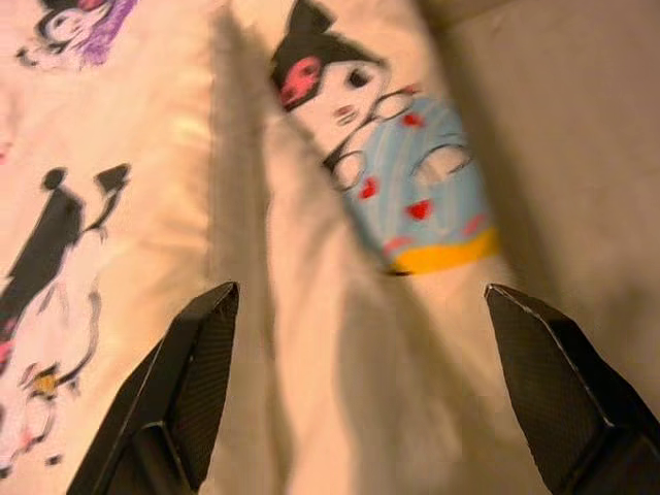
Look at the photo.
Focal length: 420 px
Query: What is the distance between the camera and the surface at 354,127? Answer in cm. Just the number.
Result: 28.1
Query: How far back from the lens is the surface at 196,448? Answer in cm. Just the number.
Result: 7.6
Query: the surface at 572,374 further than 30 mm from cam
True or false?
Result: True.
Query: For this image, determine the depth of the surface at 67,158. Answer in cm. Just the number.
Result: 34.9
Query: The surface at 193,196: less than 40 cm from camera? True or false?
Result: True.
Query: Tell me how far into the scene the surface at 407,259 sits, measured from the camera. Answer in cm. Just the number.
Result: 23.2
